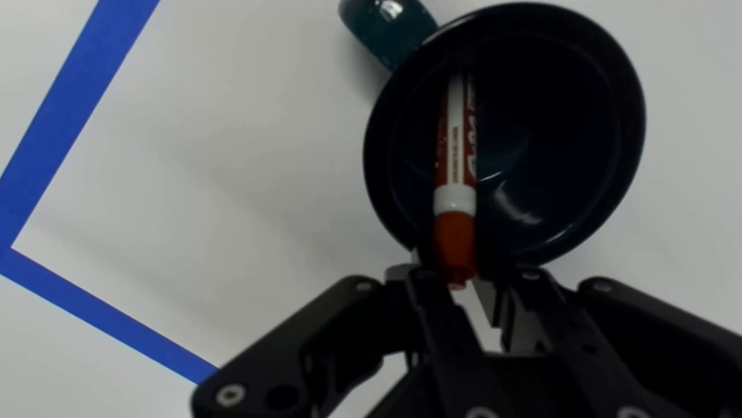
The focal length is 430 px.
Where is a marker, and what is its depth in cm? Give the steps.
Location: (455, 157)
Edges: (435, 182), (476, 182)
Apparent span = 476 - 435 = 41 px
Actual span: about 1.6 cm
Distance = focal length * actual span / apparent span = 430 * 1.6 / 41 = 16.8 cm
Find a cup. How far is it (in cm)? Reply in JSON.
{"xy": [632, 130], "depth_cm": 16.1}
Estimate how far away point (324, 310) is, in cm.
10.8
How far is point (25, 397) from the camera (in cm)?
32.6
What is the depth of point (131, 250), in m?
0.275
